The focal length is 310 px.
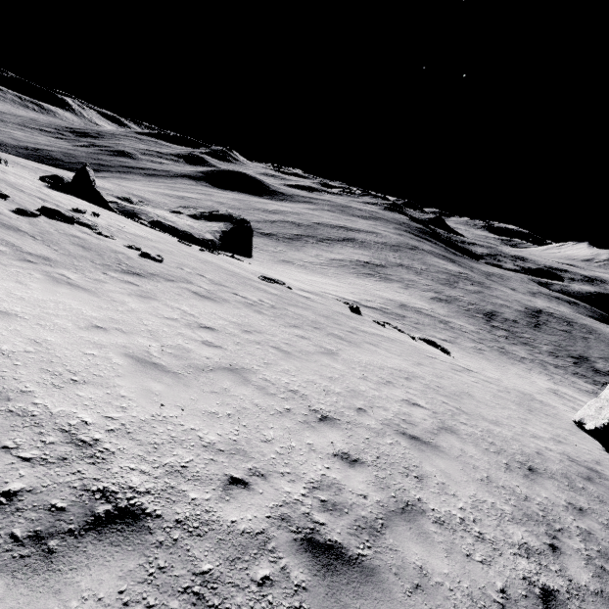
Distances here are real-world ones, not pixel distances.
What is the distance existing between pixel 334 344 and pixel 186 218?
4467cm

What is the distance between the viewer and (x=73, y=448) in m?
3.30

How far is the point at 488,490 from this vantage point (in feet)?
21.3

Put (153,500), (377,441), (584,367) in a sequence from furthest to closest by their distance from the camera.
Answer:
(584,367) → (377,441) → (153,500)

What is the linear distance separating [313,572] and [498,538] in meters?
3.80

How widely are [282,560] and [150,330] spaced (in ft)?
17.7

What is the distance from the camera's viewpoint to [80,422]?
3.68 meters

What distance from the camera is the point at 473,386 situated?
1327 centimetres

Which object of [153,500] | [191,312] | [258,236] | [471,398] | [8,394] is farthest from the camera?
[258,236]

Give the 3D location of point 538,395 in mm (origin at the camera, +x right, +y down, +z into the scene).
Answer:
(13515, 5246, 18086)

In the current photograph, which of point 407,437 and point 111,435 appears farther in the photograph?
point 407,437

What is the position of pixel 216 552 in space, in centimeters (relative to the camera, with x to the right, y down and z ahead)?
(-86, 245, 308)

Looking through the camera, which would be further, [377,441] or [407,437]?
[407,437]

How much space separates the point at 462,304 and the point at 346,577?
168 feet

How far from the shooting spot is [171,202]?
7454 centimetres

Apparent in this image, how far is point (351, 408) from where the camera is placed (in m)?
7.43

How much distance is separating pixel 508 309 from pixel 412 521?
2281 inches

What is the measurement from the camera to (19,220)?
35.1 ft

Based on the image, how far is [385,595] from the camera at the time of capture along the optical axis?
3586 mm

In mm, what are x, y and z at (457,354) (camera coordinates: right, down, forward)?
(10798, 3558, 22052)

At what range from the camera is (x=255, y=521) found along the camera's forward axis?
3581 mm

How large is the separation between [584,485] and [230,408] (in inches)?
378

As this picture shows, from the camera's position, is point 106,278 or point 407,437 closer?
point 407,437
